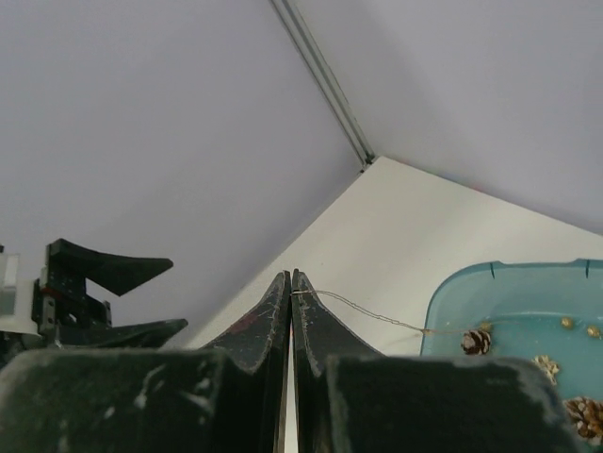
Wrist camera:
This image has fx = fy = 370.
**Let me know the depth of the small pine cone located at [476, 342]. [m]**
Approximately 0.475 meters.

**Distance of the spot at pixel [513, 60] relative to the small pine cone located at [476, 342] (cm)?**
The distance is about 34.7 centimeters.

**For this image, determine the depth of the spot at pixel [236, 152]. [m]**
0.769 meters.

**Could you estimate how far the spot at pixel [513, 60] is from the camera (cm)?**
Depth: 42.8 centimeters.

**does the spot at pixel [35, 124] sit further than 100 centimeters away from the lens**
No.

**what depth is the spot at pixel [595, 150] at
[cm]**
It's about 43.1 centimeters away.

